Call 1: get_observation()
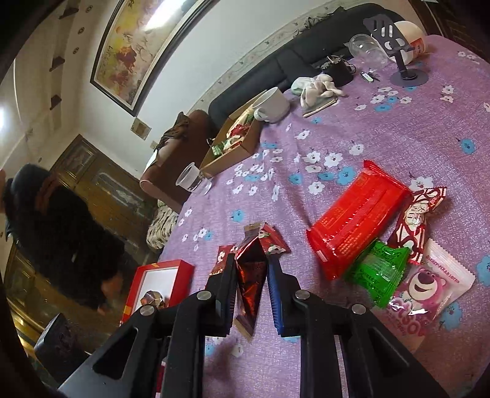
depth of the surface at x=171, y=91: 158.3cm
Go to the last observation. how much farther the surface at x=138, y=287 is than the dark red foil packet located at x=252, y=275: 32.8cm
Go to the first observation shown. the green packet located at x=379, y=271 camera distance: 10.1cm
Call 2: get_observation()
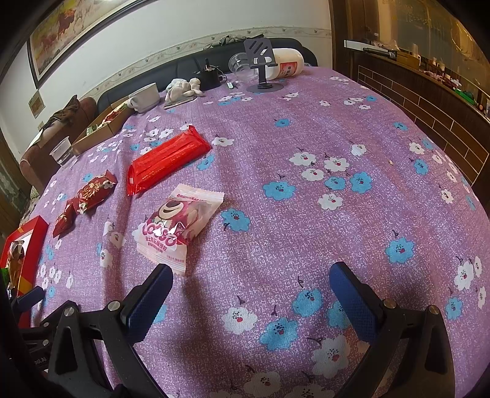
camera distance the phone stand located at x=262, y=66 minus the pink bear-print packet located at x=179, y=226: 18.7cm
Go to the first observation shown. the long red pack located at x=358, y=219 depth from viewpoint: 14.6cm
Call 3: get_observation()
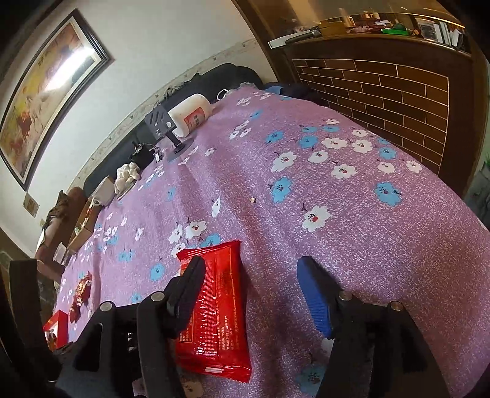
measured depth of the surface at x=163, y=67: 113.0cm
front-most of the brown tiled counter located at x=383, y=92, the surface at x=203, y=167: the surface at x=203, y=167
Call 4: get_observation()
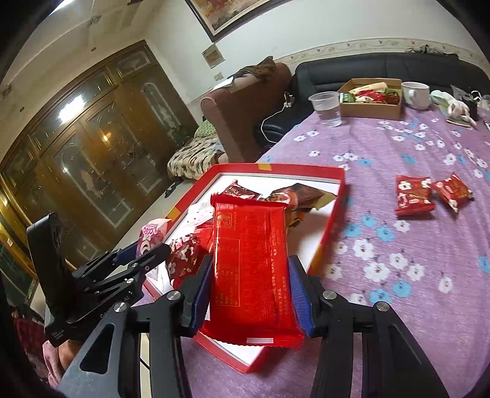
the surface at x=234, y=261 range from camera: 11.3cm
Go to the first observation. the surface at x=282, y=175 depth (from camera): 26.6cm
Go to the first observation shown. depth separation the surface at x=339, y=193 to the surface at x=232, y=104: 119.1cm
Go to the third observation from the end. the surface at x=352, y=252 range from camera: 11.5cm
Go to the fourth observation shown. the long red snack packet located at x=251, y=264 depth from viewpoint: 11.3cm
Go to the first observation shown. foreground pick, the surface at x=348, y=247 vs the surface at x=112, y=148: the surface at x=348, y=247
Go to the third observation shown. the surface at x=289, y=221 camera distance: 14.5cm
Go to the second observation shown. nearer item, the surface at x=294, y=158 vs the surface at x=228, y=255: the surface at x=228, y=255
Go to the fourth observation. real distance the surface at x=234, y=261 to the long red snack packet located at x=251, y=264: 1.0cm
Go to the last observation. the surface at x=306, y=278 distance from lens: 9.1cm
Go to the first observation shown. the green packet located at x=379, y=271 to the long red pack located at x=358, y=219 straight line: 5.7cm
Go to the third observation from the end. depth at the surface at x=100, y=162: 26.6cm
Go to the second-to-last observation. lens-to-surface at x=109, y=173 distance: 127.6cm
